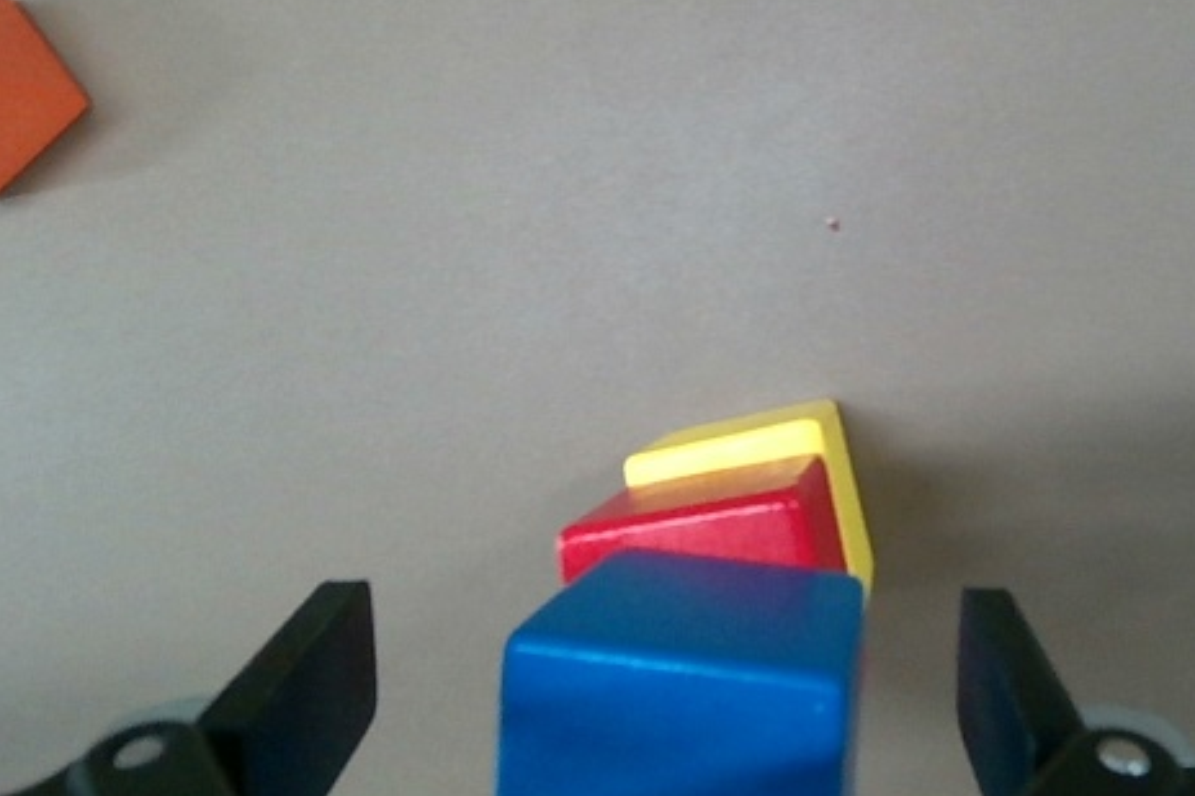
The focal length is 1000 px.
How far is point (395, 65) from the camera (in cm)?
31.0
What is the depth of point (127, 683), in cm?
31.6
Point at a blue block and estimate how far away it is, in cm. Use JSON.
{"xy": [676, 686], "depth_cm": 13.5}
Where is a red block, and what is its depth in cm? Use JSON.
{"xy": [768, 511], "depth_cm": 19.4}
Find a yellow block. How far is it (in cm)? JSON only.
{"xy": [802, 428], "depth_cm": 24.9}
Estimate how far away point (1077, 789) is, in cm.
10.0
